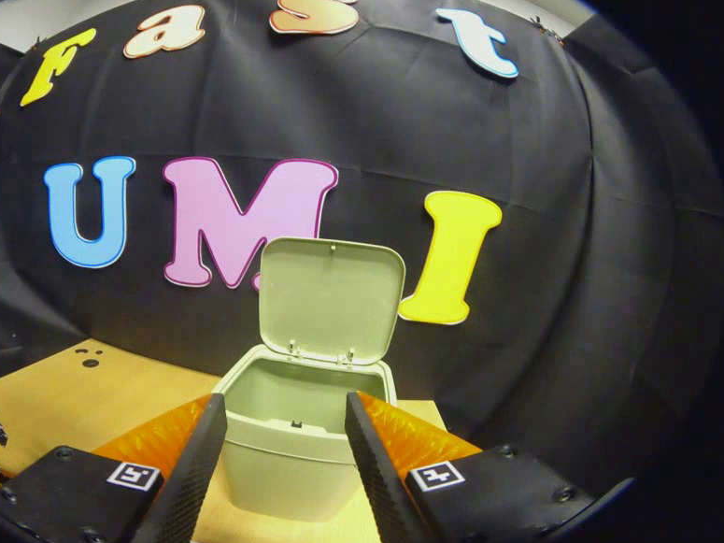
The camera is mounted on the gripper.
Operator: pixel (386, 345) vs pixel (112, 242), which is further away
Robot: Pixel (112, 242)
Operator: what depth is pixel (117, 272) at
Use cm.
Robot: 52.7 centimeters
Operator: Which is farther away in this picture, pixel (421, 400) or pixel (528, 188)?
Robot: Pixel (421, 400)
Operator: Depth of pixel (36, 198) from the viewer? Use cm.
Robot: 39.2 centimeters
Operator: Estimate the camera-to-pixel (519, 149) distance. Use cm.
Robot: 51.1 centimeters
